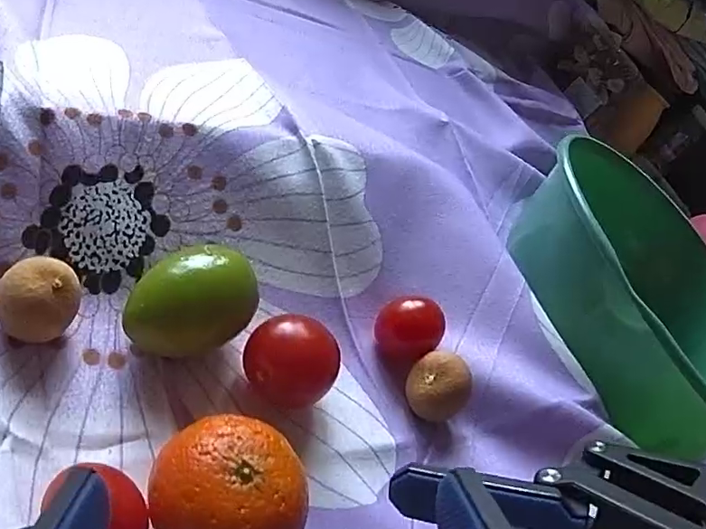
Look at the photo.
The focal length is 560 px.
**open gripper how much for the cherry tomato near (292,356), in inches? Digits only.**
1.2

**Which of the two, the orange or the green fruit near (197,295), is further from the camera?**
green fruit

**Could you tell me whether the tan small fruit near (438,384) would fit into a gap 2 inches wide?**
Yes.

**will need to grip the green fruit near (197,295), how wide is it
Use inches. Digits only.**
1.3

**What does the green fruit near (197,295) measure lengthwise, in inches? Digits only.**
1.8

